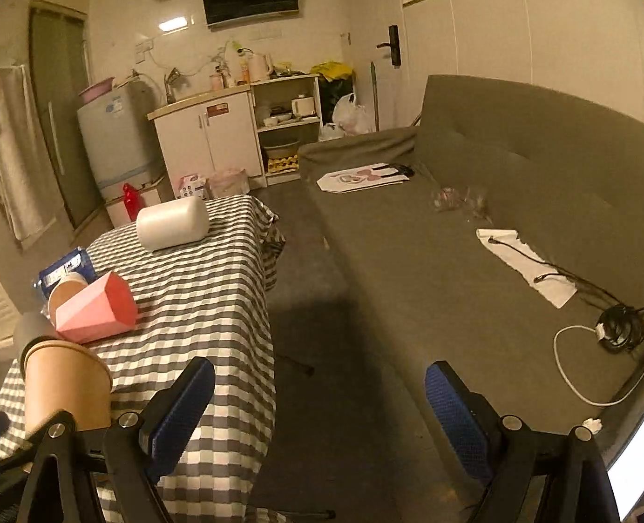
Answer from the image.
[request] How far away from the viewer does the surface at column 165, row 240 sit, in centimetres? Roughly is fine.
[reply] About 38 cm.
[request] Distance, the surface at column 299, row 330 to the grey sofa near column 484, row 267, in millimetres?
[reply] About 609 mm.
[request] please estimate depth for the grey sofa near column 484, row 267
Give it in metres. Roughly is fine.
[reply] Depth: 0.58 m.
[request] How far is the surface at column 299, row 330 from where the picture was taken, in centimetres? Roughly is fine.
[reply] Depth: 93 cm.
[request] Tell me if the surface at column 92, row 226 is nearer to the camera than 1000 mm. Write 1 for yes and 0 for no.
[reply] 0
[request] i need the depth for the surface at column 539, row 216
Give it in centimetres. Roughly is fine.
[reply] It's about 57 cm away.
